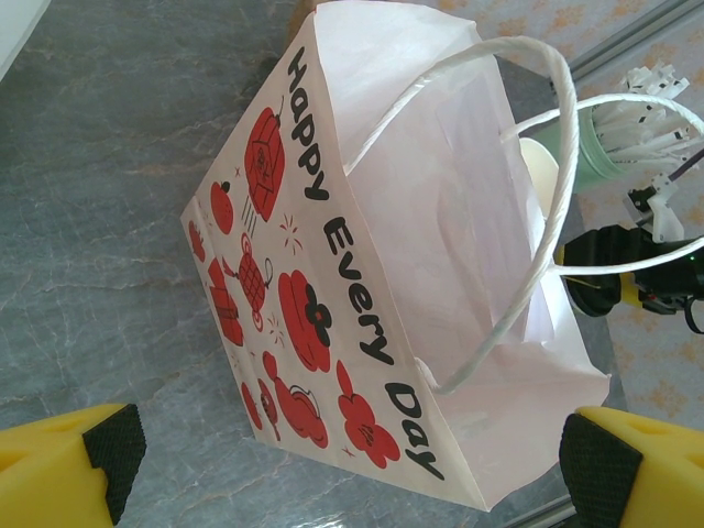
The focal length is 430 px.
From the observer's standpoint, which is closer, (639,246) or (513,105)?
(639,246)

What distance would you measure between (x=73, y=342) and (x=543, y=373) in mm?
324

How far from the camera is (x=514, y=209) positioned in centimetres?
22.8

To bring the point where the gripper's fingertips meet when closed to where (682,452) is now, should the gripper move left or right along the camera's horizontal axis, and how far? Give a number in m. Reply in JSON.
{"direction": "right", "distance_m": 0.053}

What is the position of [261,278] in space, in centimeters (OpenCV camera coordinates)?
(-5.3, 0.8, 26.6)

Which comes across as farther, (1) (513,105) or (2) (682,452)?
(1) (513,105)

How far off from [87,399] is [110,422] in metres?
0.287

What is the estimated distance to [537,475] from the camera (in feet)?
0.570

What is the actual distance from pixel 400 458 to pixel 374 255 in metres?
0.093

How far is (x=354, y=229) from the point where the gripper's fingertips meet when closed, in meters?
0.091

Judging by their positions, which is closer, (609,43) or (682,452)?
(682,452)

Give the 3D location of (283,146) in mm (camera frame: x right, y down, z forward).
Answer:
(-30, -56, 204)

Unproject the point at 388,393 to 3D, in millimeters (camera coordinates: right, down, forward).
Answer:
(18, 54, 183)

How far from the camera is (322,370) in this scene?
226 mm

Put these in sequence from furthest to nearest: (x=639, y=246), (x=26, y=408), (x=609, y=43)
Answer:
1. (x=609, y=43)
2. (x=639, y=246)
3. (x=26, y=408)

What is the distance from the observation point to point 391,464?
0.655 feet

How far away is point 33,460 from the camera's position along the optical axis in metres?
0.066

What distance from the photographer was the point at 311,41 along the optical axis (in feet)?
0.572

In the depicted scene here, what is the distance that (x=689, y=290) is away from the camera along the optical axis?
0.407 m

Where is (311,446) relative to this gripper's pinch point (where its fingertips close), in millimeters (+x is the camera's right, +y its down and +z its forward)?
(-23, 80, 179)

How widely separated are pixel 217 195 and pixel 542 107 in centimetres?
73.2

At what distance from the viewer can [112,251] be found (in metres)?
0.352

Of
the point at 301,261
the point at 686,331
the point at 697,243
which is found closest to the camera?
the point at 301,261

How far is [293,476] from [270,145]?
0.304 meters

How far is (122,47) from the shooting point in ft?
1.304

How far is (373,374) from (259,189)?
0.117 m

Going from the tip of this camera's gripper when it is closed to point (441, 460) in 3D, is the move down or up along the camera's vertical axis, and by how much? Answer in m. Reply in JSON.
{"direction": "down", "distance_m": 0.041}
